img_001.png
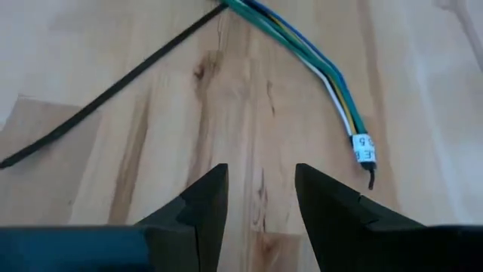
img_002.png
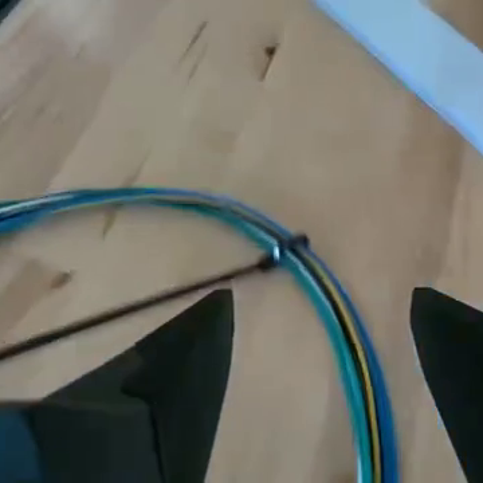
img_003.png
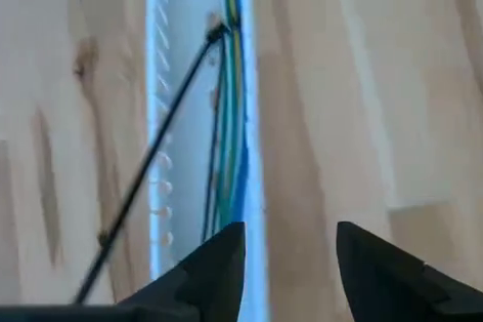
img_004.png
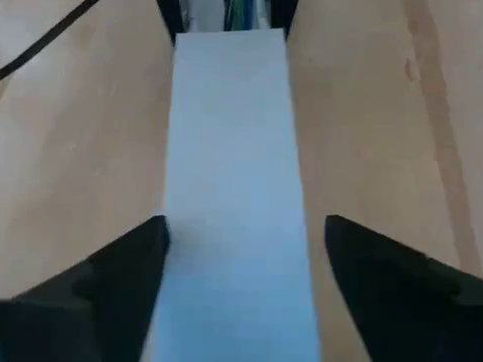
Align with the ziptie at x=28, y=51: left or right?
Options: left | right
left
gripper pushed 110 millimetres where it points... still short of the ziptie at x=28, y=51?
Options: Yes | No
Yes
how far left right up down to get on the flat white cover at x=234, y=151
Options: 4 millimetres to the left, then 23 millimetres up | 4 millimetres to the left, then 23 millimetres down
4 millimetres to the left, then 23 millimetres up
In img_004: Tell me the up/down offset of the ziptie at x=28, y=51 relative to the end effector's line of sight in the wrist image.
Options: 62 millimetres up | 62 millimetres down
62 millimetres up
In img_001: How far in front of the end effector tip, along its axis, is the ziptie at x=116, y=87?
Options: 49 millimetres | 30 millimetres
49 millimetres
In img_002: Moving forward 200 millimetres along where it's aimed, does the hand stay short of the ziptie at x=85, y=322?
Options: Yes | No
No
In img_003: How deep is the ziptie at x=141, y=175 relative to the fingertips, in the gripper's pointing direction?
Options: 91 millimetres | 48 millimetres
91 millimetres
